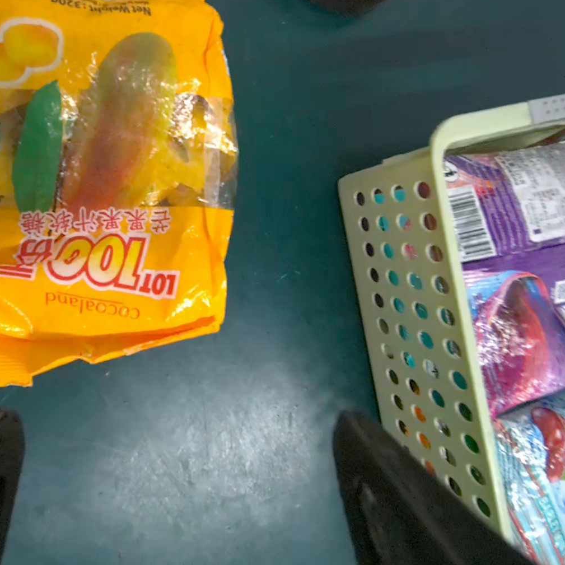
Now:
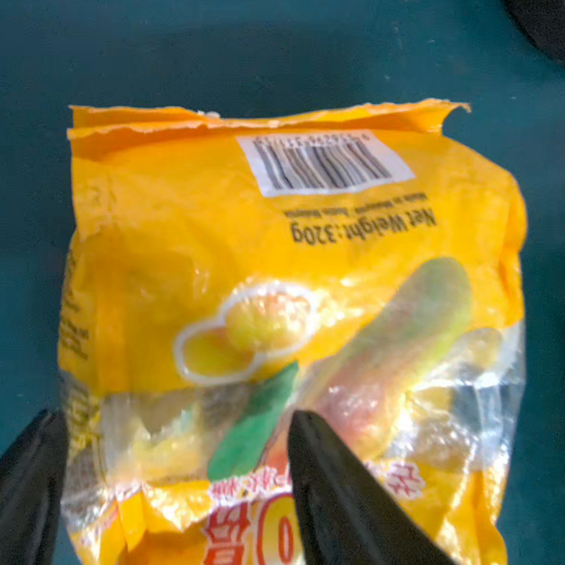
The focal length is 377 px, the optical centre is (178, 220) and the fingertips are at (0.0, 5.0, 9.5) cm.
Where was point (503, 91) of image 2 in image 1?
[275, 17]
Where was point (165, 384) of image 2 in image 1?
out of view
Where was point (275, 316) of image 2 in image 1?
[36, 39]
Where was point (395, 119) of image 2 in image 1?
out of view
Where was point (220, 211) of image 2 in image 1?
out of view
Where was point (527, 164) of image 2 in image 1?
[296, 69]
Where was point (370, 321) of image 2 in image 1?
[103, 60]
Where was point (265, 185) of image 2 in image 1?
out of view
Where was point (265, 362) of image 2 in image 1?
[33, 75]
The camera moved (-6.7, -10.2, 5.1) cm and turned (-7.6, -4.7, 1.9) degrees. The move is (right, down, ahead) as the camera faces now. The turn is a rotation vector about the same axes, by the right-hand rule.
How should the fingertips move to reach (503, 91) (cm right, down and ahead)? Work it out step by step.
In image 1: (275, 17)
Lens distortion: small
Without the rotation = (275, 17) rotated by (7.6, 4.7, -1.9) degrees = (311, -64)
Parallax in x = 311 - 503 = -192 px
Pixels from centre = 311 - 178 = 133 px
Depth = (focal length * move right - pixels from centre * move ahead) / parallax = (377 * (-6.7) - 133 * 5.1) / (-192) = (-2525.9 - 678.3) / (-192) = -3204.2 / (-192) = 16.7 cm
Right of the camera ~ 14.5 cm
Down from the camera ~ -5.4 cm
Offset = (right, down, depth) - fingertips = (14.5, -5.4, 16.7) - (0.0, 5.0, 9.5) = (14.5, -10.4, 7.2) cm
Is that point where the fingertips would close? no
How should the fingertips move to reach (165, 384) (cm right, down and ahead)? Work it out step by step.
In image 1: out of view, so can't triangulate
Depth by eye ~ 8.8 cm
Right of the camera ~ -0.3 cm
Down from the camera ~ 3.6 cm
Offset = (right, down, depth) - fingertips = (-0.3, 3.6, 8.8) - (0.0, 5.0, 9.5) = (-0.3, -1.4, -0.7) cm
Is that point where the fingertips would close? maybe
